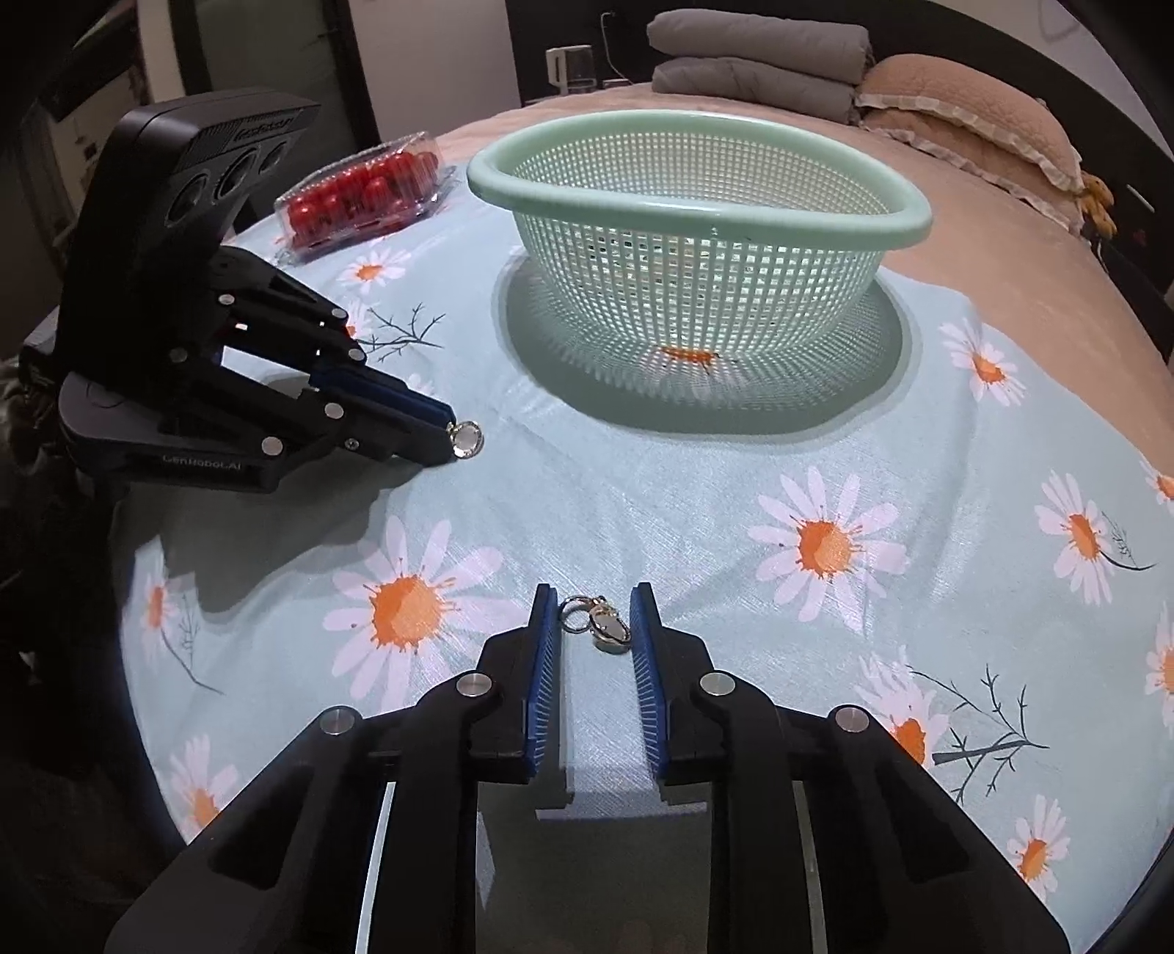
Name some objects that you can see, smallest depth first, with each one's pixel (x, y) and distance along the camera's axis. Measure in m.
1. green plastic basket: [729, 235], 0.103 m
2. clear plastic tomato container: [376, 191], 0.295 m

